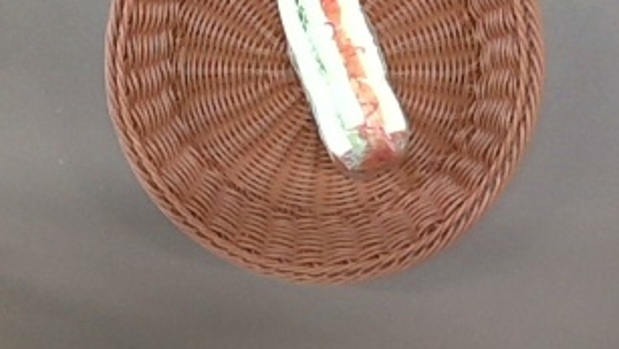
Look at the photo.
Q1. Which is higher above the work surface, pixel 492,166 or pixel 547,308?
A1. pixel 492,166

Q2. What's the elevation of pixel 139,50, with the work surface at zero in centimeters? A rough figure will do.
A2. 4

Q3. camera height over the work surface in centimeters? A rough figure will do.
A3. 59

